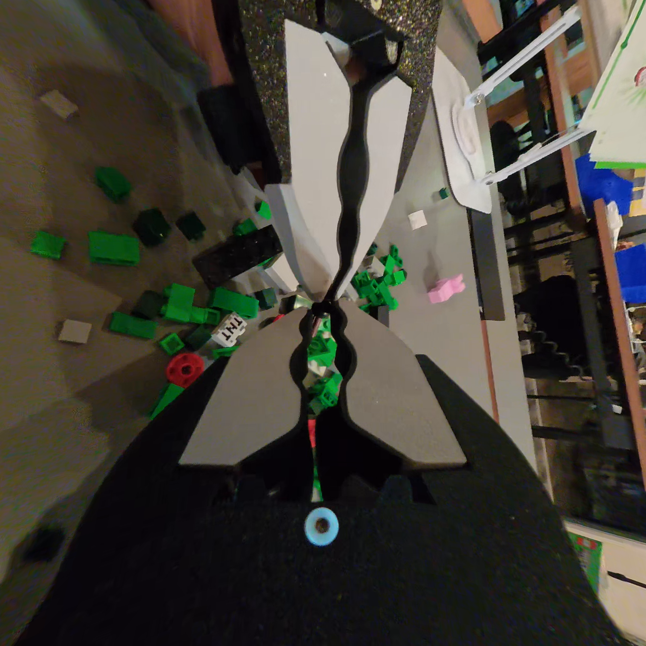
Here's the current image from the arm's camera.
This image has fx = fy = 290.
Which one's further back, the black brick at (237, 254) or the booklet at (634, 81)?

The booklet is farther.

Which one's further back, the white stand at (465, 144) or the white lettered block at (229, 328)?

The white stand is farther.

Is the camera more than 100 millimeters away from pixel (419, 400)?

Nope

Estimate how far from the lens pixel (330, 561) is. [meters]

Close to 0.045 meters.

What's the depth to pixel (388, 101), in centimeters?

I'd estimate 11.2 centimeters.

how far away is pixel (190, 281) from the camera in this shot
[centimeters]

Roughly 14.2 centimeters.

